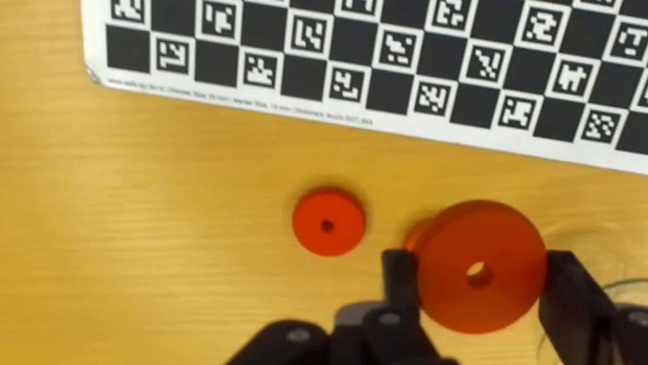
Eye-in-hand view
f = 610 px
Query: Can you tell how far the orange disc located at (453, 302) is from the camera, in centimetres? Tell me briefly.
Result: Around 16.4 cm.
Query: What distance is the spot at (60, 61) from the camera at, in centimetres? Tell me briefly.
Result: 30.1 cm, roughly.
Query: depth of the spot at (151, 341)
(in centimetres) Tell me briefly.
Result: About 35.7 cm.
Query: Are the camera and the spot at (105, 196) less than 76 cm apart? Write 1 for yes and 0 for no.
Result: 1
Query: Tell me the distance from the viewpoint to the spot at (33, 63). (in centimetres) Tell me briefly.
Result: Around 30.3 cm.
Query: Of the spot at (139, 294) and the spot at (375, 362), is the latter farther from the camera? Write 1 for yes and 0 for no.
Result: 0
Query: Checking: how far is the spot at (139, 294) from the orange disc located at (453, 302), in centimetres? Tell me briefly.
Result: About 22.9 cm.
